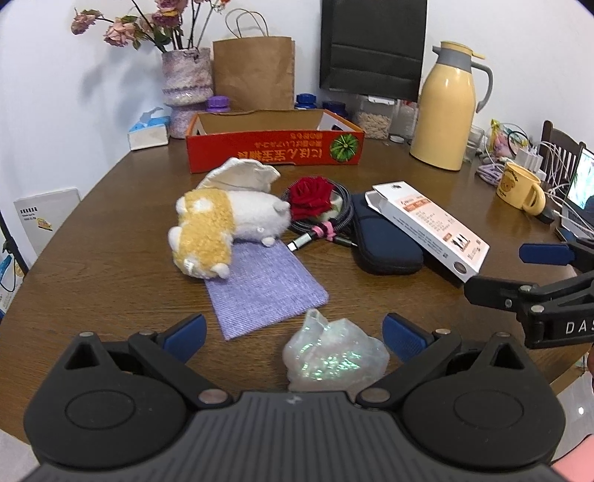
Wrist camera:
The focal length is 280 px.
Would a person carrying the purple cloth at pixel [269, 287] over to the cup at pixel [518, 188] have to move it toward the right or the left side of the photo?
Answer: right
Keeping the purple cloth at pixel [269, 287] where it is, which way must the glossy yellow thermos jug at pixel [448, 98] be moved to reach it, right or left?
Answer: left
Toward which side of the frame must the plush toy at pixel [215, 215] be moved to get to the cup at pixel [518, 188]? Say left or right.
Answer: right
Does the purple cloth at pixel [269, 287] exceed the width that fits between gripper fingers opened to 2 inches? (Y/N)
Answer: Y
With respect to the picture, does the purple cloth at pixel [269, 287] head down or up to reach the cup at pixel [518, 188]?
Answer: up
